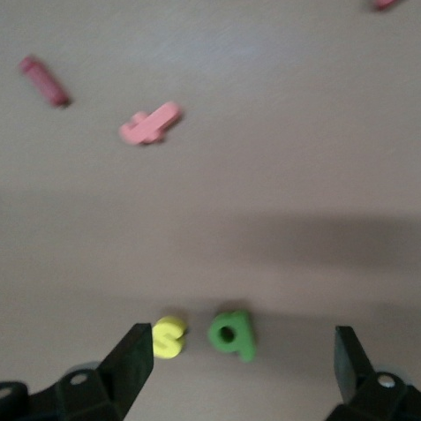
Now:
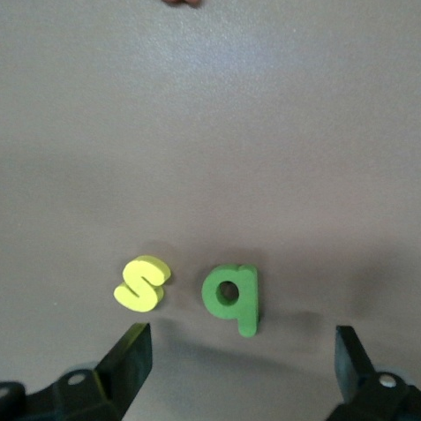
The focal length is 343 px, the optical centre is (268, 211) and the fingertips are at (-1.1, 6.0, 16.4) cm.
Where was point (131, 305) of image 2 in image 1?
[161, 354]
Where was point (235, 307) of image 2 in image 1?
[235, 342]
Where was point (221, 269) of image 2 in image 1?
[220, 319]
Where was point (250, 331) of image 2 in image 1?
[248, 357]
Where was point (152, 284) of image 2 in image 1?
[174, 338]
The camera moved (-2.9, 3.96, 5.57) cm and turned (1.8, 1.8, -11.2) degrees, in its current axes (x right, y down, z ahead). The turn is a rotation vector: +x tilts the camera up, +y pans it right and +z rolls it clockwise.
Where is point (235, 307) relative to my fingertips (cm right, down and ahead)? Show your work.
Same point in image 1: (235, 342)
Lens distortion: small
With the camera's turn undone = (235, 342) rotated by (-1.8, -1.8, 11.2) degrees = (197, 345)
Parallax in x = 197 - 235 = -38 px
Pixels from centre = 197 - 268 = -71 px
Depth = (focal length * move right - pixels from centre * move ahead) / parallax = (343 * (-2.9) - (-71) * 5.57) / (-38) = (-994.7 - (-395.47)) / (-38) = -599.23 / (-38) = 15.8 cm
Right of the camera = (x - centre x) * depth / focal length = (235 - 268) * 15.8 / 343 = -1.5 cm
Down from the camera = (y - centre y) * depth / focal length = (307 - 211) * 15.8 / 343 = 4.4 cm
From the fingertips = (right, down, depth) - fingertips = (-1.5, 4.4, 15.8) - (-1.1, 6.0, 16.4) = (-0.4, -1.6, -0.6) cm
Would the fingertips close on that exact spot? maybe
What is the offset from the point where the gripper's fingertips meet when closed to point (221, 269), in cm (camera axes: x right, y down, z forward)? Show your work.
Same point in image 1: (220, 319)
Lens distortion: small
With the camera's turn undone = (220, 319) rotated by (-1.8, -1.8, 11.2) degrees = (187, 319)
Parallax in y = 319 - 269 = 50 px
Pixels from centre = 319 - 211 = 108 px
Depth = (focal length * move down - pixels from centre * move ahead) / parallax = (343 * 3.96 - 108 * 5.57) / 50 = (1358.28 - 601.56) / 50 = 756.72 / 50 = 15.1 cm
Right of the camera = (x - centre x) * depth / focal length = (221 - 268) * 15.1 / 343 = -2.1 cm
Down from the camera = (y - centre y) * depth / focal length = (269 - 211) * 15.1 / 343 = 2.6 cm
From the fingertips = (right, down, depth) - fingertips = (-2.1, 2.6, 15.1) - (-1.1, 6.0, 16.4) = (-1.0, -3.4, -1.3) cm
Would the fingertips close on that exact spot? no
